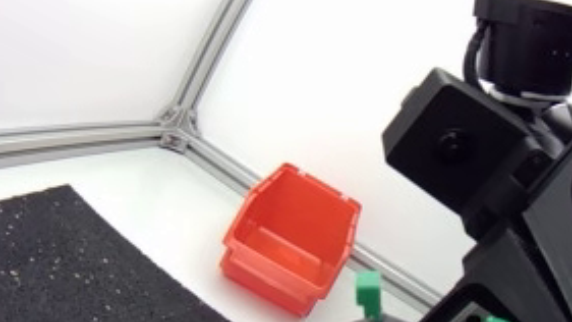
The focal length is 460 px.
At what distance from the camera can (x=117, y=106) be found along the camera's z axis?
0.789 m

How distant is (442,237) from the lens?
775 mm

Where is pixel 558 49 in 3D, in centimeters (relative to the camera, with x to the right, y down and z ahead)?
(13.8, -6.1, 20.4)

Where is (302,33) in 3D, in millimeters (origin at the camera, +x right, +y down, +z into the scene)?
(25, -238, 844)

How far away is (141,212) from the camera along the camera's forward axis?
64.4 centimetres

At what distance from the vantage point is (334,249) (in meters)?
0.675

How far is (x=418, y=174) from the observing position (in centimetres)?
18.2

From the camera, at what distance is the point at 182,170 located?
33.54 inches

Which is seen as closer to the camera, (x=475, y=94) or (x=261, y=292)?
(x=475, y=94)

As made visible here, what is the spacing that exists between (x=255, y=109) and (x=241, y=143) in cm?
7.4

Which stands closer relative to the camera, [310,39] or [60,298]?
[60,298]

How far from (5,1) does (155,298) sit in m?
0.403

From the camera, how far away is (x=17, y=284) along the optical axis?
380 mm

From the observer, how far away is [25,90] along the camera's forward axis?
1.917 ft

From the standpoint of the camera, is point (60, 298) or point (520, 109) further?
point (60, 298)

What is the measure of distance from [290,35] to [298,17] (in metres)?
0.038

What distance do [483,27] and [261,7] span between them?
70.9cm

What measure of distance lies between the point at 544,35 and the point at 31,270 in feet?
1.548

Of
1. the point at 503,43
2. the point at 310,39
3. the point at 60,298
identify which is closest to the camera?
the point at 503,43

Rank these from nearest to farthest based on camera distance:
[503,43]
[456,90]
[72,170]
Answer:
[456,90], [503,43], [72,170]

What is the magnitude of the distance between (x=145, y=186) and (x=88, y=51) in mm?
231

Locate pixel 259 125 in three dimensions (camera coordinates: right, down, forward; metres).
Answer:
(-0.052, -0.069, 0.893)

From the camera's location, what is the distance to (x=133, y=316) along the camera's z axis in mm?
428
